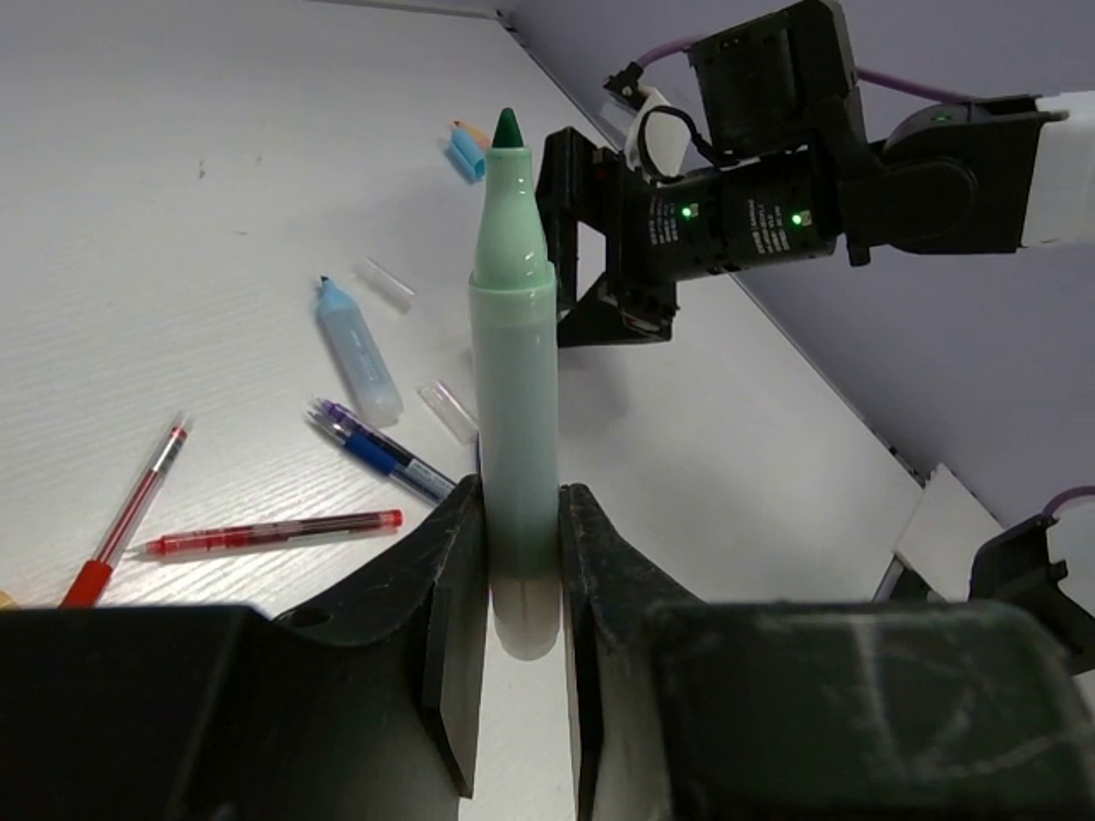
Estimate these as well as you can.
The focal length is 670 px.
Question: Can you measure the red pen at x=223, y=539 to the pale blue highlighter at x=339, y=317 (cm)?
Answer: 15.1 centimetres.

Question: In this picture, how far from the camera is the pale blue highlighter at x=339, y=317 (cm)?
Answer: 39.3 centimetres.

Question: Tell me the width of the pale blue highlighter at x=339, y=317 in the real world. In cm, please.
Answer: 2.4 centimetres.

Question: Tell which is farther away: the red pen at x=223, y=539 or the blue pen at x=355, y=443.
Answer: The blue pen.

